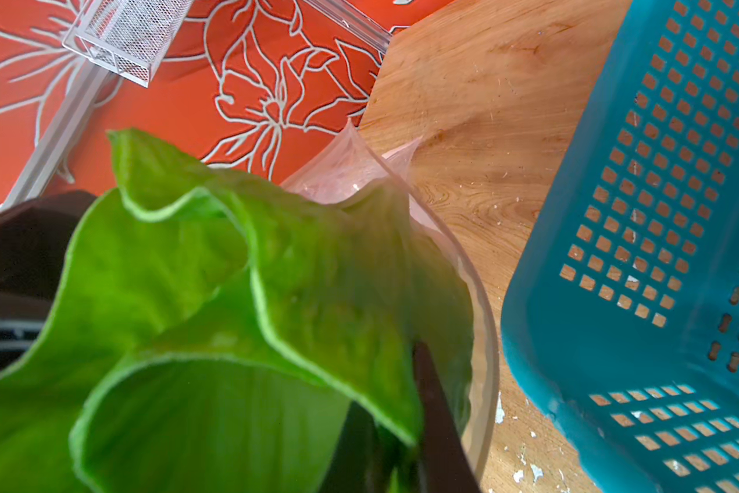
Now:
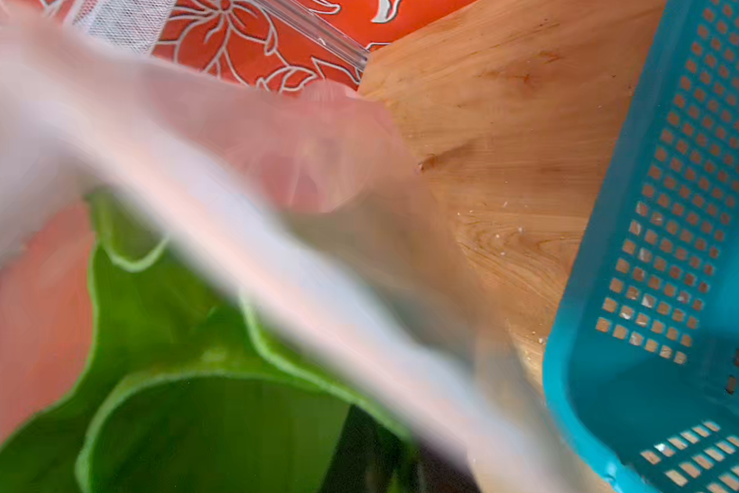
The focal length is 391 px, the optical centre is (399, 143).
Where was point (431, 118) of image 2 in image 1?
[443, 95]
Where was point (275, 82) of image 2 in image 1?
[298, 62]
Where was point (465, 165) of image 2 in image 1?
[470, 138]
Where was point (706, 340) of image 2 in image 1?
[689, 304]
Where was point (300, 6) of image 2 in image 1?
out of view
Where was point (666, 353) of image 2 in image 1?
[643, 313]
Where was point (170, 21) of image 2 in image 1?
[199, 0]
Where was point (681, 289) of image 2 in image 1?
[662, 247]
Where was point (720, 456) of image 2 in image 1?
[684, 412]
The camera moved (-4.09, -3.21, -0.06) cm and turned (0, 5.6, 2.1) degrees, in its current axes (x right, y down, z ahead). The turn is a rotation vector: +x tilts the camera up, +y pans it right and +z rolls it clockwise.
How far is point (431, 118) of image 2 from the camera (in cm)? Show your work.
In image 1: (443, 95)
Lens distortion: small
Without the rotation = (443, 95) rotated by (0, -5.6, -2.1) degrees = (403, 94)
Shift in x = 403 - 431 = -28 px
Pixels from centre = 403 - 399 = 4 px
Depth = (focal length × move right - pixels from centre × move ahead) / shift = (391 × (-4.09) - 4 × (-0.06)) / (-28) = (-1599.19 - (-0.24)) / (-28) = -1598.95 / (-28) = 57.1 cm
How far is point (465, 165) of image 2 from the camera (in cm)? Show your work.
In image 1: (470, 138)
Lens distortion: small
Without the rotation = (470, 138) rotated by (0, -5.6, -2.1) degrees = (431, 136)
Shift in x = 431 - 465 = -34 px
Pixels from centre = 431 - 399 = 32 px
Depth = (focal length × move right - pixels from centre × move ahead) / shift = (391 × (-4.09) - 32 × (-0.06)) / (-34) = (-1599.19 - (-1.92)) / (-34) = -1597.27 / (-34) = 47.0 cm
